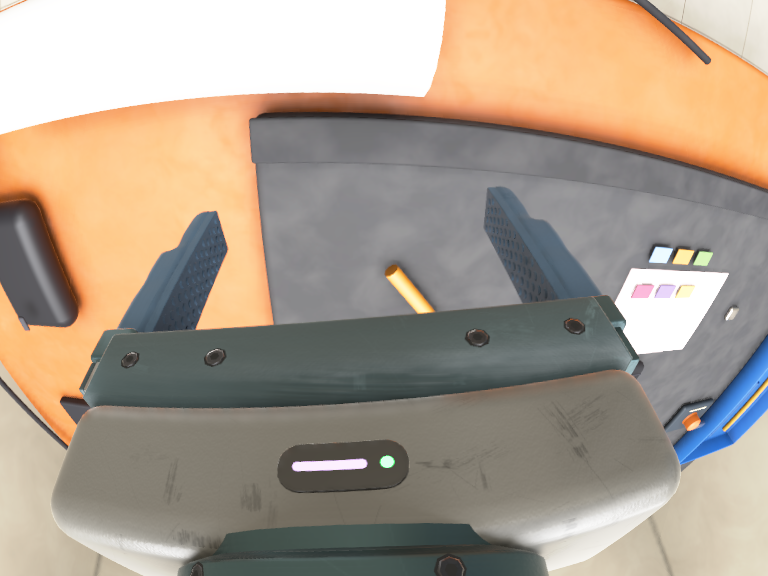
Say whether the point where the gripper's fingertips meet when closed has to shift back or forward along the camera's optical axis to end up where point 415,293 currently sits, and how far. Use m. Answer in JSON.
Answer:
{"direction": "forward", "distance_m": 0.239}

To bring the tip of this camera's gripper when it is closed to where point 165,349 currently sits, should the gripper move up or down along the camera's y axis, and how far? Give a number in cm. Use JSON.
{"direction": "down", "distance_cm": 4.2}

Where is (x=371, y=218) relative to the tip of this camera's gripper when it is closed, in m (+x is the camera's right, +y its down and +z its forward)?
(0.002, -0.034, 0.198)

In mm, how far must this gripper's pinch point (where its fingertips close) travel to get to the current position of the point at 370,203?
194

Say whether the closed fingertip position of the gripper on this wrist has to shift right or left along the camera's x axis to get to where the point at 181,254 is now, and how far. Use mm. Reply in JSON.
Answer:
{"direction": "left", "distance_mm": 57}

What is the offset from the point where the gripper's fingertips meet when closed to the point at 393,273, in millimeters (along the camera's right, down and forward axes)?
(22, 15, 220)

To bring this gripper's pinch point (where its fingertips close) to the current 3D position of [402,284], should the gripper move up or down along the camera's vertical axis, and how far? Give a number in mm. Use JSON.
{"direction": "down", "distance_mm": 26}

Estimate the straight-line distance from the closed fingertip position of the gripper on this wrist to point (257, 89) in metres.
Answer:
0.139

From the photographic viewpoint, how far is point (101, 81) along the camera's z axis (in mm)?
187

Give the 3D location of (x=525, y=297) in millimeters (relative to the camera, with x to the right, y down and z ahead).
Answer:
(46, 3, 125)

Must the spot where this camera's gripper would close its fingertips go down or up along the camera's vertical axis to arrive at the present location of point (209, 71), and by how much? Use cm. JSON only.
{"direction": "up", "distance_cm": 10.1}

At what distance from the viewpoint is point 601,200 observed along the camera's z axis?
1.184 ft

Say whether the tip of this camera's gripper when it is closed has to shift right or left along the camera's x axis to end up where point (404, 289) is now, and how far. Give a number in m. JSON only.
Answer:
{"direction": "right", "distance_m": 0.033}

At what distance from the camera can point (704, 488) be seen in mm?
1794

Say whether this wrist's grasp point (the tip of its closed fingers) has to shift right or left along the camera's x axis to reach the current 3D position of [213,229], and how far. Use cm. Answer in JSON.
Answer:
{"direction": "left", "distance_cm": 5.5}

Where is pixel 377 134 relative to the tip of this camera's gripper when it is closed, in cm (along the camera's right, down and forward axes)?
(0.8, -9.4, 14.3)

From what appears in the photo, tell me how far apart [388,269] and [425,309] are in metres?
0.060

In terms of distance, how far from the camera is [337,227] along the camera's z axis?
36.1cm

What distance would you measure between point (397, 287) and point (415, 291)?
0.066ft
